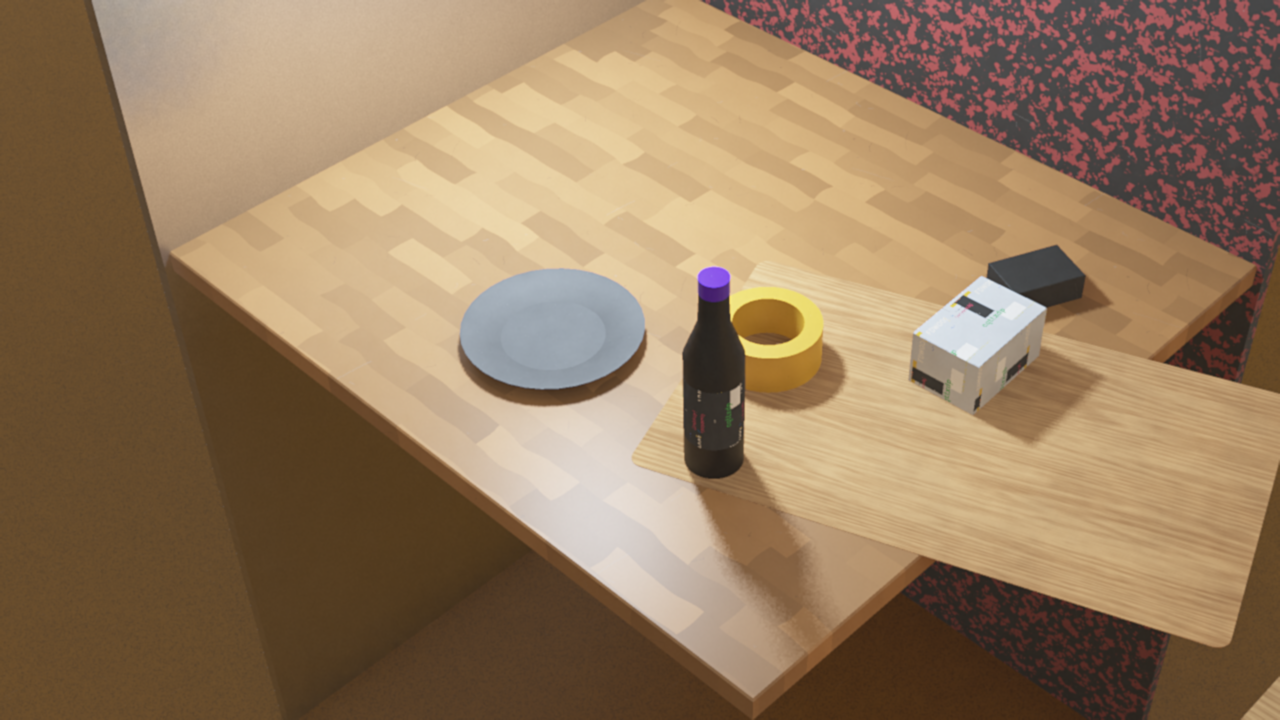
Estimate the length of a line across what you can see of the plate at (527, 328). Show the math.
Real size ≈ 19.8 cm
Edge pixels: (460, 328), (644, 328)
Size in pixels = 644 - 460 = 184 px
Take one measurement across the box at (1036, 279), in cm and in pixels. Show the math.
Real size ≈ 6.4 cm
Edge pixels: (1029, 252), (1044, 306)
Size in pixels = √((1044 - 1029)² + (306 - 252)²) = 56 px
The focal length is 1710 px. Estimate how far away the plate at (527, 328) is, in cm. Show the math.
Depth = focal length · real size / size in pixels = 1710 · 19.8 / 184 = 184.0 cm
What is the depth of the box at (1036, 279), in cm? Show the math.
Depth = focal length · real size / size in pixels = 1710 · 6.4 / 56 = 195.4 cm
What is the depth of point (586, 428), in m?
1.74
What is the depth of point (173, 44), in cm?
184.7
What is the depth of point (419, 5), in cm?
207.6
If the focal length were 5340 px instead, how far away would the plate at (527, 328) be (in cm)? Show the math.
Depth = focal length · real size / size in pixels = 5340 · 19.8 / 184 = 574.6 cm
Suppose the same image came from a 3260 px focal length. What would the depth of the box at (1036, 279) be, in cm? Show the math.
Depth = focal length · real size / size in pixels = 3260 · 6.4 / 56 = 372.6 cm
